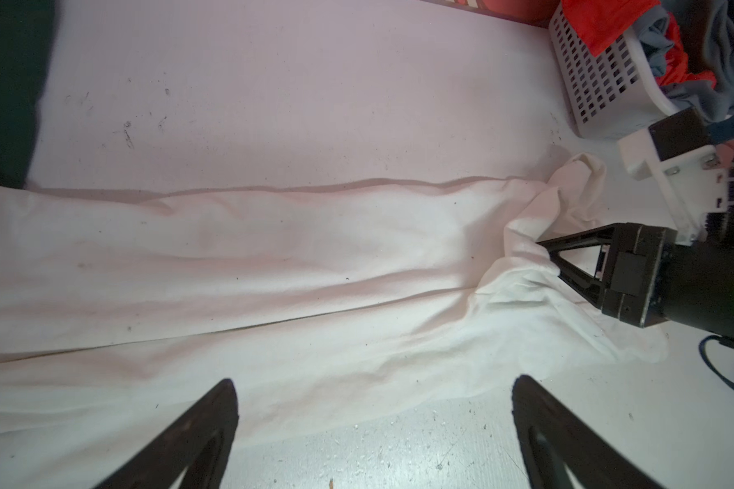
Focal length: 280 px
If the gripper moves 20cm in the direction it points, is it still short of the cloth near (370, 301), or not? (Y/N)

N

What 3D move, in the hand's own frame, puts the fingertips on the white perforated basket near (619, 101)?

The fingertips will meet the white perforated basket near (619, 101) after a gripper-frame move of 29.5cm to the right, 7.9cm up and 29.1cm forward.

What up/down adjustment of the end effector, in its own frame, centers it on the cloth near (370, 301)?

In the gripper's frame, the vertical correction needed to align with the cloth near (370, 301) is 7.5cm down.

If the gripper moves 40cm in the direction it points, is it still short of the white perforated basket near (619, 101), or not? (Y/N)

N

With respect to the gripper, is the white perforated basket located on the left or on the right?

The white perforated basket is positioned to the gripper's right.

